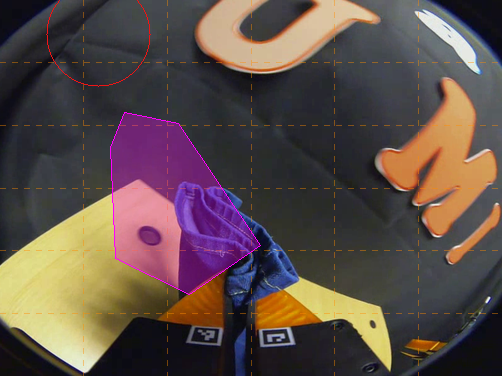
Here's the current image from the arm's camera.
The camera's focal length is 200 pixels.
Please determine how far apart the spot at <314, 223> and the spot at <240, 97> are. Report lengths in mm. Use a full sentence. The distance of the spot at <314, 223> from the spot at <240, 97> is about 401 millimeters.
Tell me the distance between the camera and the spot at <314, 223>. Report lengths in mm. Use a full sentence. Relative to the camera, the spot at <314, 223> sits at a depth of 516 millimeters.
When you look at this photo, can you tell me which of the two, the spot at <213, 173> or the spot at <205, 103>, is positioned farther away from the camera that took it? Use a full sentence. Between the spot at <213, 173> and the spot at <205, 103>, the one lying at greater depth is the spot at <213, 173>.
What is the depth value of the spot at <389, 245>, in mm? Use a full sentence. Relative to the camera, the spot at <389, 245> sits at a depth of 476 millimeters.
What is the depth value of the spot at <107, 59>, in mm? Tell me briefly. The spot at <107, 59> sits 310 millimeters from the camera.
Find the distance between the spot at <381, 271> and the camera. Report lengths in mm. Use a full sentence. Along the camera's viewing axis, the spot at <381, 271> is 539 millimeters out.
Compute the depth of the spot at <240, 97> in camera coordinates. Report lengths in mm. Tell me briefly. The spot at <240, 97> is at a depth of 391 millimeters.
